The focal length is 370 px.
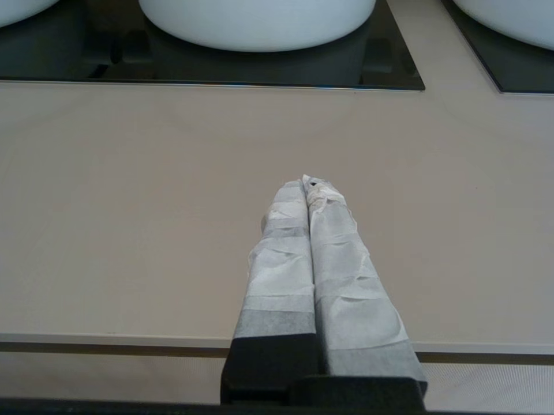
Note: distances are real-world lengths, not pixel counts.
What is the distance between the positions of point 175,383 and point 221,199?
0.13 m

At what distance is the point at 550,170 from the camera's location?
30.8cm

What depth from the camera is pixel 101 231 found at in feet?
0.86

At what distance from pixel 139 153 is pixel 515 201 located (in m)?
0.30

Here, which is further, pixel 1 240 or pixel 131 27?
pixel 131 27

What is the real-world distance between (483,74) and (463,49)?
5.3 cm

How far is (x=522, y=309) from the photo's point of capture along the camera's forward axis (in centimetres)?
22.7

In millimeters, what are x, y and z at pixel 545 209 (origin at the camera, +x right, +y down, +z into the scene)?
(205, 2, 281)

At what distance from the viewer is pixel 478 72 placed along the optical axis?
39.9 centimetres

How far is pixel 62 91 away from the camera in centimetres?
36.7

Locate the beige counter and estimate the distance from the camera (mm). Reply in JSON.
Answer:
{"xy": [77, 202], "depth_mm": 278}

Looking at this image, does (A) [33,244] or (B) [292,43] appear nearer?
(A) [33,244]

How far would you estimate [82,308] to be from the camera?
22.3cm

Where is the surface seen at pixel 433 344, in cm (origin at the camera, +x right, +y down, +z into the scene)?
(8.9, 7.9, 21.1)

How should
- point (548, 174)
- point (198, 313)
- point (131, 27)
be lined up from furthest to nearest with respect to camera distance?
point (131, 27)
point (548, 174)
point (198, 313)

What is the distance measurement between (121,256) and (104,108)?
0.568ft

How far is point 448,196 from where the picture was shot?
28.8 cm

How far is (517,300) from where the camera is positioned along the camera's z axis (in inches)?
9.14
